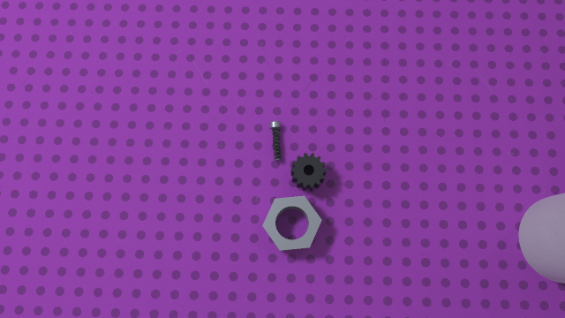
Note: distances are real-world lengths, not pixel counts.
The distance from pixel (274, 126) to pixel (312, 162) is 4.4 centimetres.
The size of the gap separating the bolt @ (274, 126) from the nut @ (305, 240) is 3.2 centimetres.
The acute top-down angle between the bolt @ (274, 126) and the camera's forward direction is 1 degree.
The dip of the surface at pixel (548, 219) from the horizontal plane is 90 degrees.
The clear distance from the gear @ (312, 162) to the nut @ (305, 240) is 0.6 centimetres.
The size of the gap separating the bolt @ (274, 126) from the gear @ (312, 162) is 1.0 centimetres.
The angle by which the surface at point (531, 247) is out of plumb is 0 degrees.
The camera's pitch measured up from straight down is 11 degrees.
